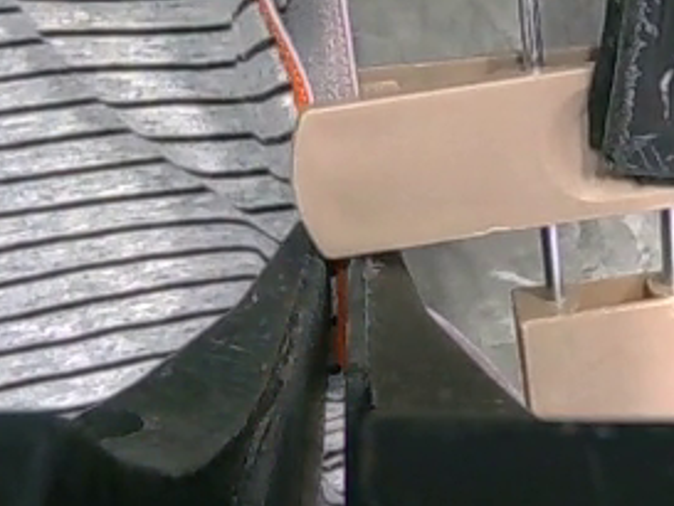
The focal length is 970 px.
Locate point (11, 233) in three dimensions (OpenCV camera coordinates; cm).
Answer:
(-6.0, -0.4, 18.2)

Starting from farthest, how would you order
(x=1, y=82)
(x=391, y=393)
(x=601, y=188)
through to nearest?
(x=1, y=82)
(x=601, y=188)
(x=391, y=393)

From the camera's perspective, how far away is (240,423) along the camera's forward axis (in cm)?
7.8

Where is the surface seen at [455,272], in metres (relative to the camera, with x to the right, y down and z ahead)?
(0.025, 0.004, 0.206)

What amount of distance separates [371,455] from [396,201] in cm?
9.5

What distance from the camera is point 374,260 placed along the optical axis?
5.03 inches

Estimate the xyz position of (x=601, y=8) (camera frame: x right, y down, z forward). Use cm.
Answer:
(6.0, -5.5, 21.2)

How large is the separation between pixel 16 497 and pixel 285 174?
6.35 inches

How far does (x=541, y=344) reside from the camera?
136 millimetres

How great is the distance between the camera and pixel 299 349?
3.89 inches

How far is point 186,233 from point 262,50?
0.04m

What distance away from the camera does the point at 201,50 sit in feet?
0.62

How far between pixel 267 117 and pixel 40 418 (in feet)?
0.51

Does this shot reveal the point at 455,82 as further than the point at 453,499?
Yes

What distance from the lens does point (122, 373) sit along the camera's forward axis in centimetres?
18.9

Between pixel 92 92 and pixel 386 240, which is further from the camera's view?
pixel 92 92

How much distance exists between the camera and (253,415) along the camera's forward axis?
0.08 meters

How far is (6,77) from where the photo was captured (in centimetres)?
18.1

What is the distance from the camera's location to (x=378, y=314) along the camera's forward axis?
0.11 m

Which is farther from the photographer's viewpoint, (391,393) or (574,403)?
(574,403)

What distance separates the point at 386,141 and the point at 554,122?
0.072ft

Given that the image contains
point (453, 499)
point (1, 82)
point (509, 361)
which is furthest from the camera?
point (509, 361)

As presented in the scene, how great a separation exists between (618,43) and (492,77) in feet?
0.06
